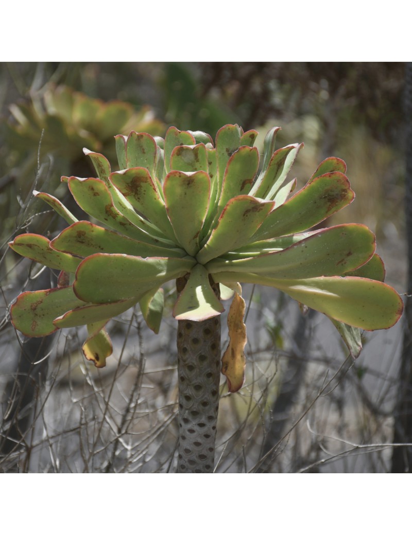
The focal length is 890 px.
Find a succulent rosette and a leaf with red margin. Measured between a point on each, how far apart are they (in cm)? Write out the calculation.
Succulent rosette: pixel (202, 239), depth ≈ 77.2 cm
Leaf with red margin: pixel (336, 298), depth ≈ 71.6 cm
Gap across the image ≈ 11.9 cm
Depth gap = 77.2 − 71.6 = 5.6 cm
Straight-line distance = √(gap across the image² + depth gap²) = √(11.9² + 5.6²) = 13.2 cm
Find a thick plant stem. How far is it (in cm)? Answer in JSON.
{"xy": [197, 390], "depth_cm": 74.2}
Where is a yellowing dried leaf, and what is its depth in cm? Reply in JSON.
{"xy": [236, 346], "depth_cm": 76.0}
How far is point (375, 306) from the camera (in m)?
0.70
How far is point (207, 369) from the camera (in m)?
0.74
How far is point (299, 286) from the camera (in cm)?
72.9
